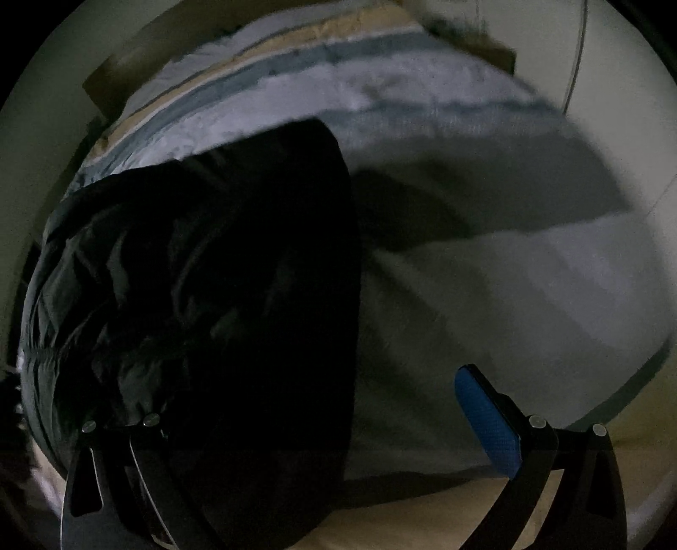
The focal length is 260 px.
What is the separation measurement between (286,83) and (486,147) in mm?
440

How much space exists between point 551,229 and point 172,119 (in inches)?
36.04

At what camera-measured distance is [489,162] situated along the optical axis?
0.782 ft

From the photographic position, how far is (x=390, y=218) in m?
0.226

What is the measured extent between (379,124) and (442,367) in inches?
11.63

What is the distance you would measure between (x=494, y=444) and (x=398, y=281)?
0.484 feet

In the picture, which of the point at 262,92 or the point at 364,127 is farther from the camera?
the point at 262,92

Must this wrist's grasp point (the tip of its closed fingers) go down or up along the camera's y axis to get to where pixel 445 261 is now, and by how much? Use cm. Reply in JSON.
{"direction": "up", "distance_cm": 5.8}

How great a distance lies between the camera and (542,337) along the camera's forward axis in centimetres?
16.3

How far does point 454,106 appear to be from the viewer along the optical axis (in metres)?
0.293

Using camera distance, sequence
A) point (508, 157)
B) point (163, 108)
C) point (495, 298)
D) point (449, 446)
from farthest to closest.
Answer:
point (163, 108)
point (508, 157)
point (495, 298)
point (449, 446)

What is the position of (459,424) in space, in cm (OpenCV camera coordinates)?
(8.1, 9.5, 15.3)

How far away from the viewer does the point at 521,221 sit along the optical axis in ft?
0.671

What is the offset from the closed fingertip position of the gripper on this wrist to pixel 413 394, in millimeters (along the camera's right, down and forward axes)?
(47, 37, 39)

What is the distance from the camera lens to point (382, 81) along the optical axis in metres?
0.358

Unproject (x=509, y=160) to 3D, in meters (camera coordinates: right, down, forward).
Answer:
(0.195, -0.151, 0.236)

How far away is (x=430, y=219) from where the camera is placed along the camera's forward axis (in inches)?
8.63

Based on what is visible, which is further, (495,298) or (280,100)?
(280,100)

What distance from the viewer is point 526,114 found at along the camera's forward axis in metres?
0.271

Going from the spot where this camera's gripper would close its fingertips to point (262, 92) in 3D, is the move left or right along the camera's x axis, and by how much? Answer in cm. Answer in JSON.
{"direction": "left", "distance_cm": 18.1}

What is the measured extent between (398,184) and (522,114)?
287 mm

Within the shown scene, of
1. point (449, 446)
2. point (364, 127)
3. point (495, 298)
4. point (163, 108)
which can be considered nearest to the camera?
point (449, 446)

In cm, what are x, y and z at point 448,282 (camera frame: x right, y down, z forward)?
(8.2, -0.5, 19.5)

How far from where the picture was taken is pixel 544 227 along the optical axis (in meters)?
0.198

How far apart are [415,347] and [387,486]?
0.107 m

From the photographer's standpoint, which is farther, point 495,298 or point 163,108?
point 163,108

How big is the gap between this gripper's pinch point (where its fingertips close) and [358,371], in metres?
0.057
